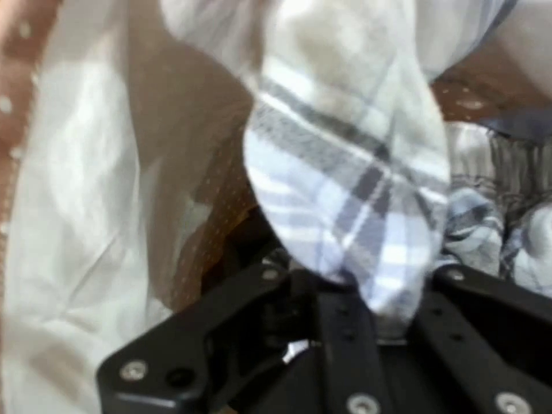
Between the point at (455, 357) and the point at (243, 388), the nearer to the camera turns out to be the point at (455, 357).
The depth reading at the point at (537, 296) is 114 mm.
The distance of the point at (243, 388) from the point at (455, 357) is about 54 mm.
